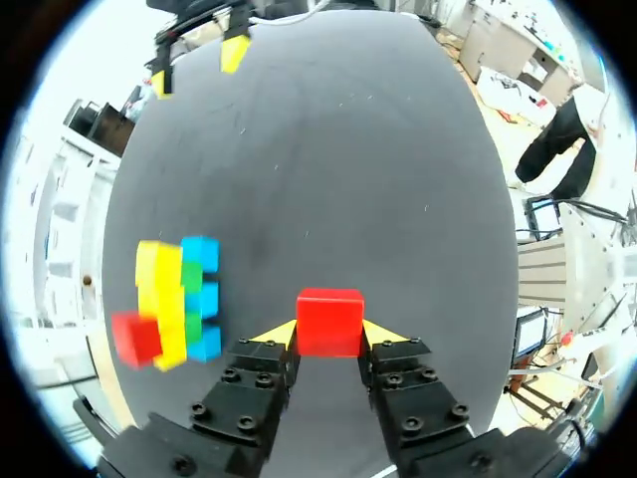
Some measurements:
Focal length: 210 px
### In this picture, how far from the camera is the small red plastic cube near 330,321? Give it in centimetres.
9.3 centimetres.

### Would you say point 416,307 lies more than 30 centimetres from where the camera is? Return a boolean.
False

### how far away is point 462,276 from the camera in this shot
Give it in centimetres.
17.5 centimetres.

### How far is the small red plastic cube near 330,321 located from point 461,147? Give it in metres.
0.237 metres.

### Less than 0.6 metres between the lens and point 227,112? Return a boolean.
True

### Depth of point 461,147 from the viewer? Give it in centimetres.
19.2 centimetres.

